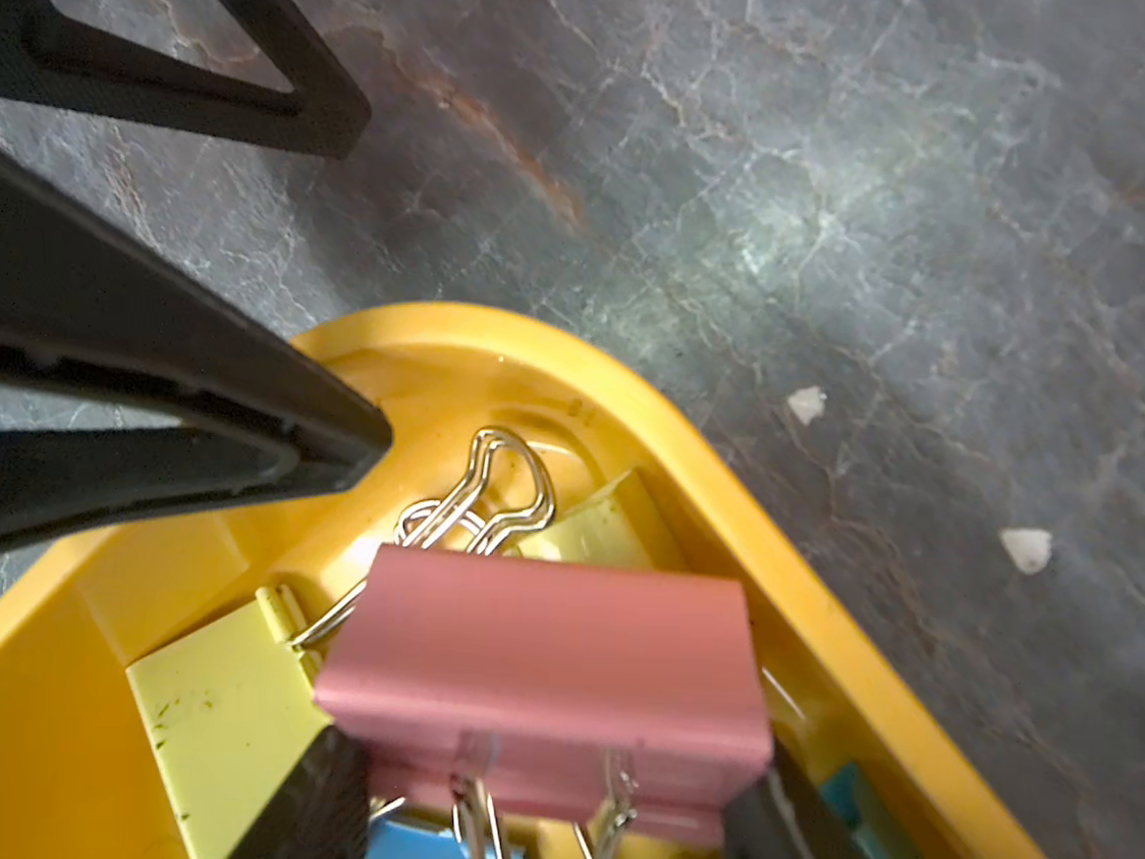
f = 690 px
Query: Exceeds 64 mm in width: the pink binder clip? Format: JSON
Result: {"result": false}
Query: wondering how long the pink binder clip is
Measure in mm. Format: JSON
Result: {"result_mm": 52}
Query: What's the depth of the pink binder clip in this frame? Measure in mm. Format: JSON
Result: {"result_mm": 82}
